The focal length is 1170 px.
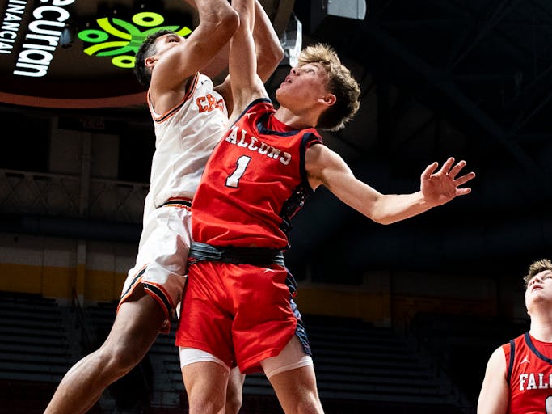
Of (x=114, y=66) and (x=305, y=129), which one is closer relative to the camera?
(x=305, y=129)

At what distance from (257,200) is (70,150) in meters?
27.4

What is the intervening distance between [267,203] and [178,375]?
25.2 meters

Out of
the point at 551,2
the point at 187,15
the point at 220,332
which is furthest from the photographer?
the point at 551,2

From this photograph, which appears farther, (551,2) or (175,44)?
(551,2)

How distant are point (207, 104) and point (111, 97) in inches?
378

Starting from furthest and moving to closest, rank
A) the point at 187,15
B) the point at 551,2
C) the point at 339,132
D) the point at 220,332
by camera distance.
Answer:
the point at 339,132 > the point at 551,2 > the point at 187,15 > the point at 220,332

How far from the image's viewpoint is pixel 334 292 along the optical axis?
3436 cm

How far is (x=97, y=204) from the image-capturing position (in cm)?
3212

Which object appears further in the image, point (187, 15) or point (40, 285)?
point (40, 285)

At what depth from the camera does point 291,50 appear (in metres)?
15.7

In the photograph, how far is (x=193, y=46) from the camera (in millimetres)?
5710

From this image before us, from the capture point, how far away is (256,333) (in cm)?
534

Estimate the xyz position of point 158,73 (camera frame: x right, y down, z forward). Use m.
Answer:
(-0.60, -0.67, 5.99)

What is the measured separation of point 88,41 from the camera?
14949 mm

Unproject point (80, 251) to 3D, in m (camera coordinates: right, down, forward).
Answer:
(-5.28, 1.21, 31.66)

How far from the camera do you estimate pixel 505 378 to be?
6105 millimetres

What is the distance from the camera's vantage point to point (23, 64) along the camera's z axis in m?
15.4

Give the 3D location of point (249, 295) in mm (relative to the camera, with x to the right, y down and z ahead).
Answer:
(-123, 408, 5384)

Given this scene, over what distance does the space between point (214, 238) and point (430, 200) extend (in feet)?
3.40

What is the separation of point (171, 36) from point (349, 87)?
41.5 inches

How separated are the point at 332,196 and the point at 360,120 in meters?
4.74

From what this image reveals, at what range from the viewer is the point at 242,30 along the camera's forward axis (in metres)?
5.90
